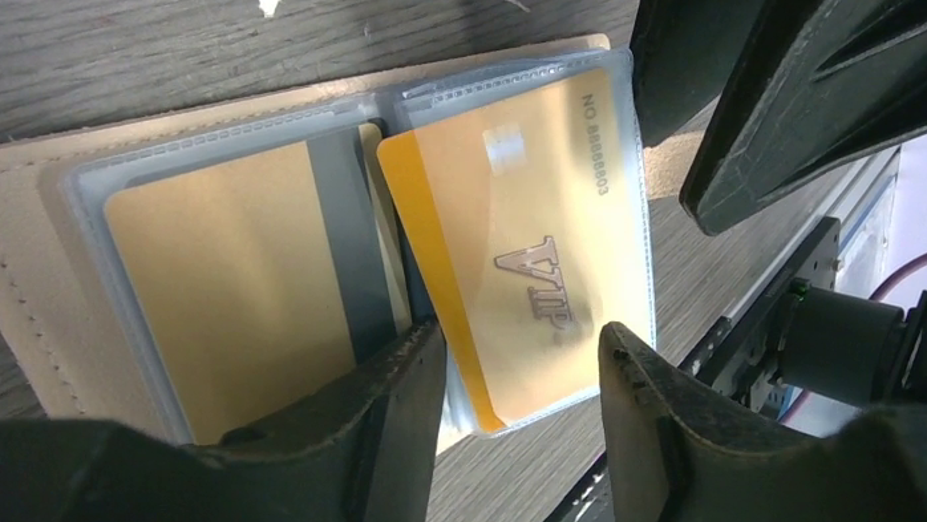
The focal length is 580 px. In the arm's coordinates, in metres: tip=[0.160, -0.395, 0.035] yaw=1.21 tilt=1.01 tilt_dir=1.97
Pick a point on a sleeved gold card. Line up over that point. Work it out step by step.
Sleeved gold card: pixel (537, 245)
Spot straight below the gripper: (518, 330)
Error right in the picture ~ -0.002 m
Error up in the picture ~ 0.024 m
Picture right, in the arm's axes = (cos(yaw), sin(yaw)) = (cos(1.21), sin(1.21)) = (0.353, 0.936)
Picture up, in the arm's axes = (-sin(yaw), cos(yaw)) = (-0.936, 0.353)
Move = error right * picture right + error up * picture up = -0.002 * (0.353, 0.936) + 0.024 * (-0.936, 0.353) = (-0.023, 0.007) m
Target = tip + move = (0.160, -0.395) + (-0.023, 0.007) = (0.137, -0.388) m
Distance to move = sqrt((-0.023)**2 + 0.007**2) = 0.024 m
Lined up before the move (within 0.02 m)? 0.024 >= 0.02, so no
